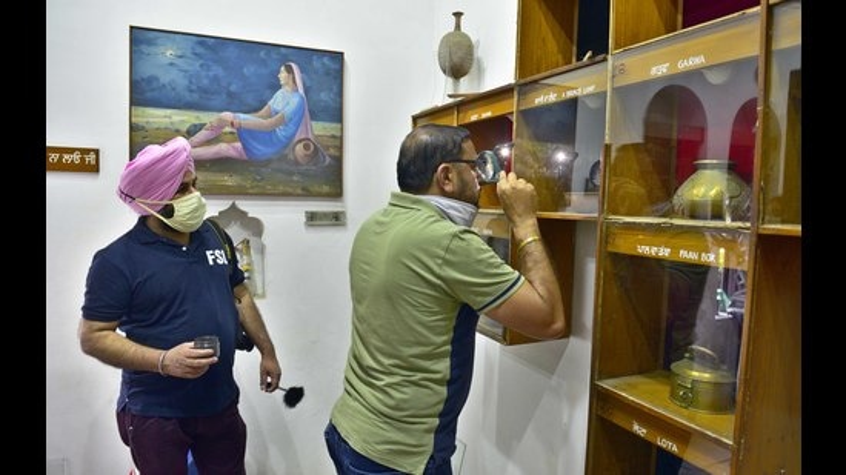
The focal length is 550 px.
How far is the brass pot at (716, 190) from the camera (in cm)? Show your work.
Edges: (672, 198), (751, 198)
Real span ≈ 17.1 cm
Span in pixels = 751 − 672 = 79 px
Distance = focal length × real span ÷ span in pixels = 550 × 17.1 ÷ 79 = 119.1 cm
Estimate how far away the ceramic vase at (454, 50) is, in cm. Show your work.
Edges: (456, 11), (456, 80)
Real span ≈ 29.2 cm
Span in pixels = 80 − 11 = 69 px
Distance = focal length × real span ÷ span in pixels = 550 × 29.2 ÷ 69 = 232.8 cm
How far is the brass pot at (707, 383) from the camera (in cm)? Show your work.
Edges: (703, 346), (703, 412)
Real span ≈ 14.7 cm
Span in pixels = 412 − 346 = 66 px
Distance = focal length × real span ÷ span in pixels = 550 × 14.7 ÷ 66 = 122.5 cm
